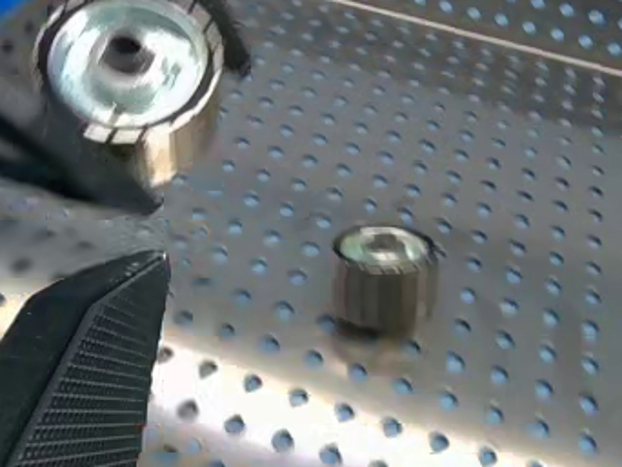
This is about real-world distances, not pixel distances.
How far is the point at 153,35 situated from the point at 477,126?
219mm

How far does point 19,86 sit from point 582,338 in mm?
213

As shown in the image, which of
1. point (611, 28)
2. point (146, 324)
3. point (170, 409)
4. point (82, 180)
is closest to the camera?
point (146, 324)

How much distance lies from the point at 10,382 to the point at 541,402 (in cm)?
21.0

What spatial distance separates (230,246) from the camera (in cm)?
27.2

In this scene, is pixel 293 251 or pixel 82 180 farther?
pixel 293 251

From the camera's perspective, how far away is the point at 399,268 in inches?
9.08

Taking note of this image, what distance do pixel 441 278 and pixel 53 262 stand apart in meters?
0.142

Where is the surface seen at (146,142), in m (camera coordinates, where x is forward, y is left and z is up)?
(0.147, 0.034, 0.019)

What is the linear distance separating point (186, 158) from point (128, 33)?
0.097ft

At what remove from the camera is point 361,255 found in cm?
23.9

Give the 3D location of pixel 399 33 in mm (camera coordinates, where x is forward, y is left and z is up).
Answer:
(382, -48, 109)

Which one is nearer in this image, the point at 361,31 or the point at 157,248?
the point at 157,248

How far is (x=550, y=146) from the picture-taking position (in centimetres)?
33.9

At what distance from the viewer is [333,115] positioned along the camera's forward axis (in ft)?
1.095

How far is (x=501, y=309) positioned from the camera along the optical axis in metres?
0.269

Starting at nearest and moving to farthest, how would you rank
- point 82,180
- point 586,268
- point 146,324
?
1. point 146,324
2. point 82,180
3. point 586,268

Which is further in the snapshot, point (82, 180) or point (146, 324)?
point (82, 180)

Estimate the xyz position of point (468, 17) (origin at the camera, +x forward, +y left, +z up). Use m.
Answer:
(0.382, -0.086, 0.118)

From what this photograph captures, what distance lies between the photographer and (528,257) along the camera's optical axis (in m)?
0.288

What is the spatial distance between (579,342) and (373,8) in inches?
8.61

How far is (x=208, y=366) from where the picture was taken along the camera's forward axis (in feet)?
0.779

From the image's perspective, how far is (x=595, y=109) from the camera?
362 mm
